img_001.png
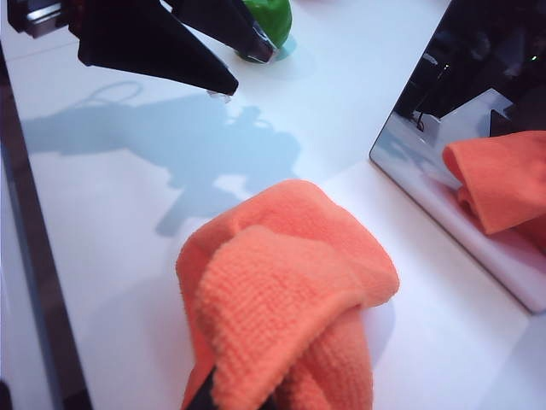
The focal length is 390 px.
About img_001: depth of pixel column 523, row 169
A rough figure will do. Looks like 26 centimetres.
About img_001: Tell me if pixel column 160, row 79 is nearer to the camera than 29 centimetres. no
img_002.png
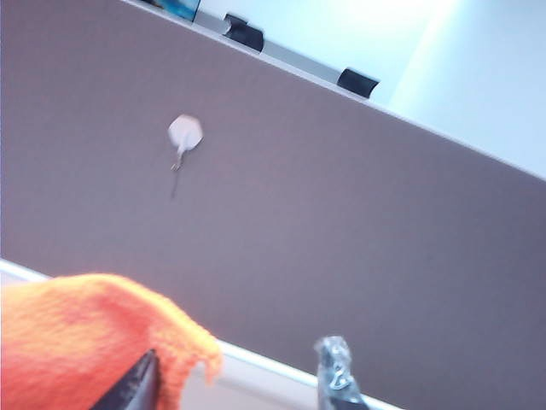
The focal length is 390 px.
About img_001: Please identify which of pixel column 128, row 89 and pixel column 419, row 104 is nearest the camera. Pixel column 419, row 104 is closest.
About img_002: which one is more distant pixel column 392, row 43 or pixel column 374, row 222 I'd go with pixel column 392, row 43.
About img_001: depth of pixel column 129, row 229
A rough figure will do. It's 34 centimetres away.
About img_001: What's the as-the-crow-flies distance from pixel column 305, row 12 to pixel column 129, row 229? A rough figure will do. I'd say 40 centimetres.
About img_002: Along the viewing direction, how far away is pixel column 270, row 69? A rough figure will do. It's about 35 centimetres away.
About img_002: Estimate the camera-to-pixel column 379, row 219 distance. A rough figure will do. Somewhere near 39 centimetres.
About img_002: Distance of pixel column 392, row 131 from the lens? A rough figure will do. Estimated at 36 centimetres.
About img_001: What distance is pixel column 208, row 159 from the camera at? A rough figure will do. Roughly 39 centimetres.
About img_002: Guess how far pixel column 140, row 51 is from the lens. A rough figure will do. Maybe 35 centimetres.
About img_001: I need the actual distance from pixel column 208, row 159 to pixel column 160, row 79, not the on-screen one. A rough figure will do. roughly 15 centimetres
